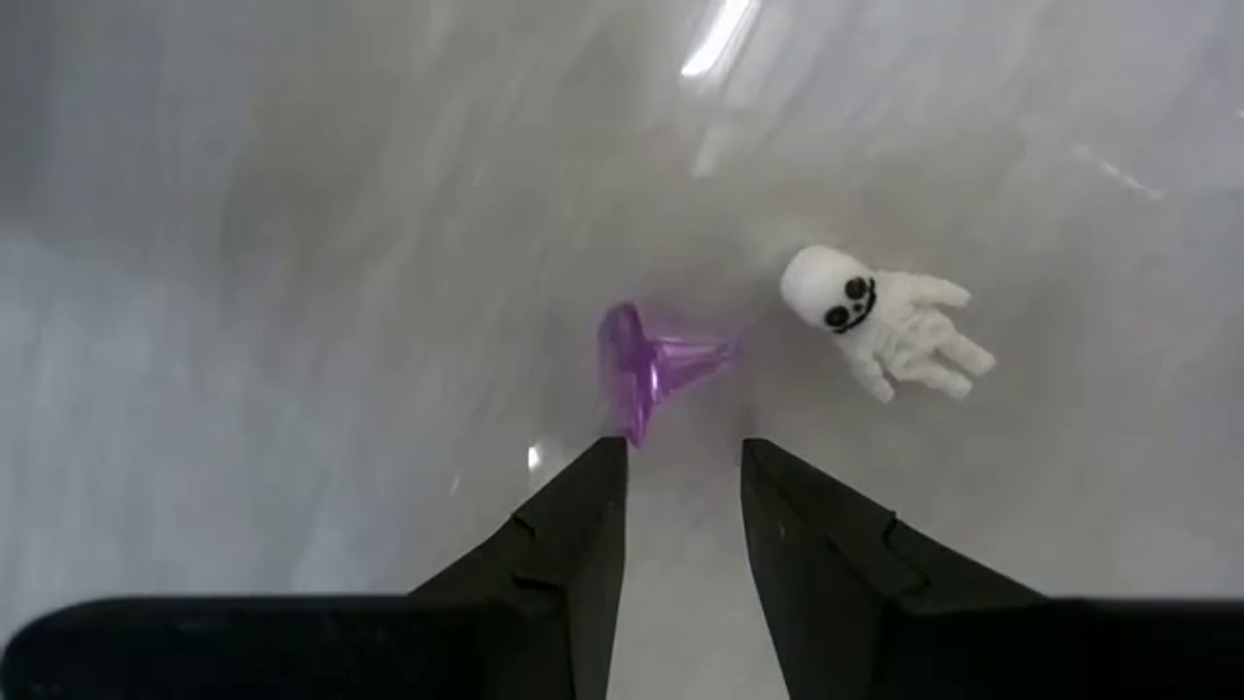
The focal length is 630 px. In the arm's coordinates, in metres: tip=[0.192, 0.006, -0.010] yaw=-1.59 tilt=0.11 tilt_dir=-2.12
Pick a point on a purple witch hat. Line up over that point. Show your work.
Purple witch hat: pixel (650, 362)
Going straight down, the gripper lands at: (684, 463)
Gap right in the image ≈ -0.006 m
Gap up in the image ≈ 0.020 m
Image right, in the arm's axes = (cos(yaw), sin(yaw)) = (cos(-1.59), sin(-1.59)) = (-0.019, -1.000)
Image up, in the arm's axes = (-sin(yaw), cos(yaw)) = (1.000, -0.019)
Move = gap right · image right + gap up · image up = -0.006 · (-0.019, -1.000) + 0.020 · (1.000, -0.019) = (0.020, 0.006) m
Goal = tip + move = (0.192, 0.006) + (0.020, 0.006) = (0.212, 0.012) m
Length of the move = √(0.020² + 0.006²) = 0.021 m
Lined up already (within 0.02 m)? 0.021 ≥ 0.02, so no
